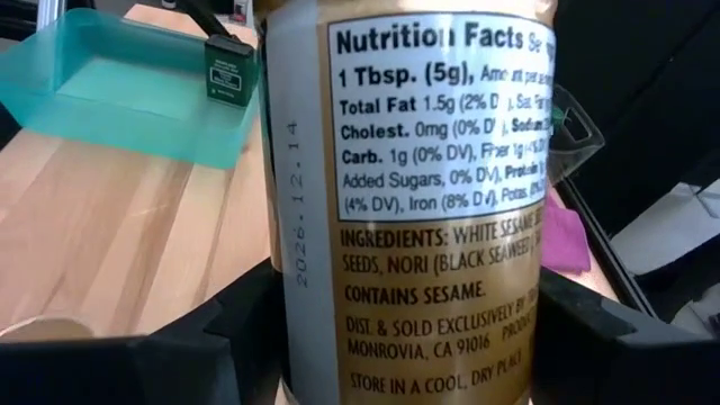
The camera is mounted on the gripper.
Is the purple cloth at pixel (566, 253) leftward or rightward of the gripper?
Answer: Right.
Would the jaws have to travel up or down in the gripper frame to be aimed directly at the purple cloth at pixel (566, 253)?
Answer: Down.
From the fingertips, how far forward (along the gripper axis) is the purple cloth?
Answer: 0.323 metres.
